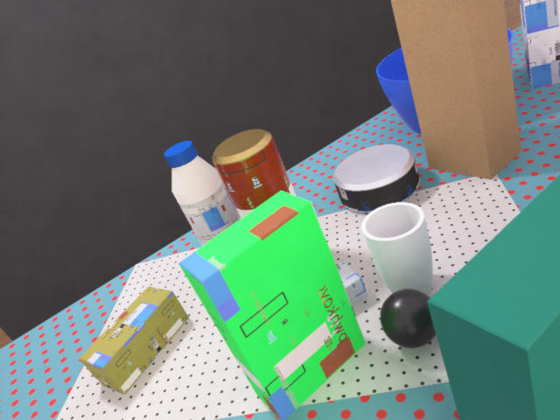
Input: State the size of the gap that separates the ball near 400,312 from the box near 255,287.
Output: around 1.6 centimeters
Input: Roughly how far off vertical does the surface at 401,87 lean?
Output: around 5 degrees
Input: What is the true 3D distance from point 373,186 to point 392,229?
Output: around 9.8 centimeters
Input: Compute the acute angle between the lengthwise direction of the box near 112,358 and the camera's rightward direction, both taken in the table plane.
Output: around 58 degrees
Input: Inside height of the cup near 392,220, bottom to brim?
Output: around 6.6 centimeters
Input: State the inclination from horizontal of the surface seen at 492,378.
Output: around 90 degrees
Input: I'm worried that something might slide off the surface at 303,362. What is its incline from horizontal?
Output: around 90 degrees
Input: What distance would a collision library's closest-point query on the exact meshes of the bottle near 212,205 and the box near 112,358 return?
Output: around 7.7 centimeters
